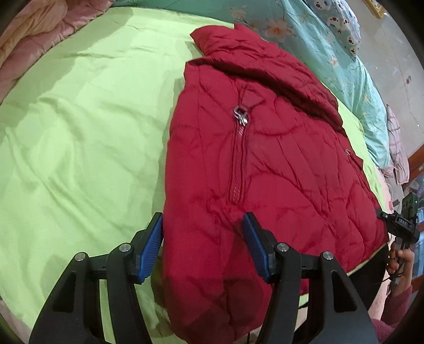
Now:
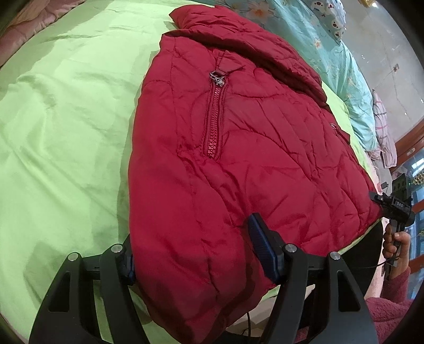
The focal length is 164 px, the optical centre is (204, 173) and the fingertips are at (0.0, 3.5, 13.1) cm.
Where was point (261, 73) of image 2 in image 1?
[281, 104]
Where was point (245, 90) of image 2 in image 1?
[266, 127]
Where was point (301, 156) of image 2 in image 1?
[313, 193]
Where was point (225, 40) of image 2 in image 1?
[247, 69]
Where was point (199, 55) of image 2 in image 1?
[223, 89]
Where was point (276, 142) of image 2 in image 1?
[292, 181]
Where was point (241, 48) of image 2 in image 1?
[262, 77]
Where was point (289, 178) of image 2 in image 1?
[301, 216]
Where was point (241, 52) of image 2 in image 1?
[262, 80]
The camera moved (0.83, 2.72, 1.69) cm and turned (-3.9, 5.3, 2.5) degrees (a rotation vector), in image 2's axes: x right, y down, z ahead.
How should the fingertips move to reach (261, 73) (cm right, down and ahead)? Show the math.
Same point in image 1: (281, 104)
Lens distortion: too large to triangulate
Depth: about 22.4 cm
Right of the camera: about 9.5 cm
Down from the camera: about -16.7 cm
Offset = (right, down, depth) - fingertips = (9.5, -16.7, 22.4) - (0.0, 3.5, 13.1) = (9.5, -20.2, 9.3) cm
If I closed now, would that point be between the fingertips? no
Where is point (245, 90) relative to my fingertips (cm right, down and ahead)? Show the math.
Same point in image 1: (266, 127)
Lens distortion: too large to triangulate
Depth: about 17.8 cm
Right of the camera: about 5.1 cm
Down from the camera: about -10.2 cm
Offset = (right, down, depth) - fingertips = (5.1, -10.2, 17.8) - (0.0, 3.5, 13.1) = (5.1, -13.7, 4.7) cm
If I closed now, would that point be between the fingertips? no
